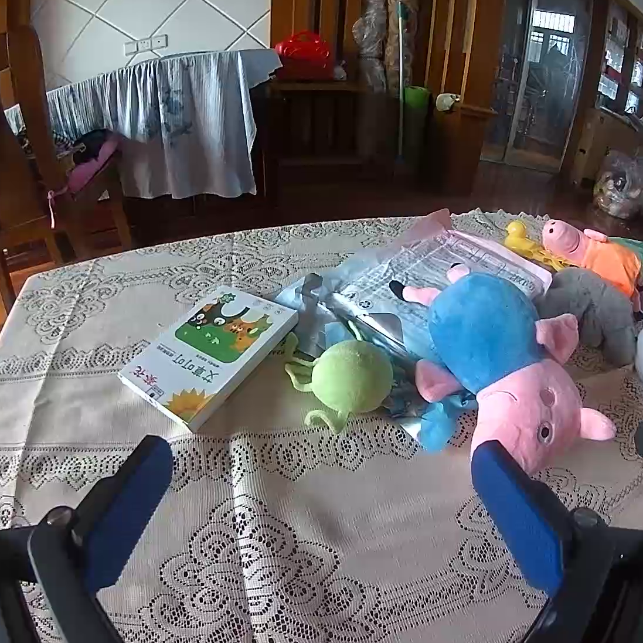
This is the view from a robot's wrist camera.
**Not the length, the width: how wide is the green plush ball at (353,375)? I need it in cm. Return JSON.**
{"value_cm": 6.7}

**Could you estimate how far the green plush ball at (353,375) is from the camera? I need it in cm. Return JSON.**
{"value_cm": 28.8}

